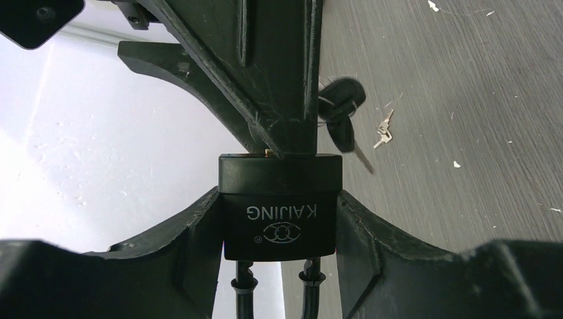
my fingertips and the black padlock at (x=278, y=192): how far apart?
Approximately 0.028 m
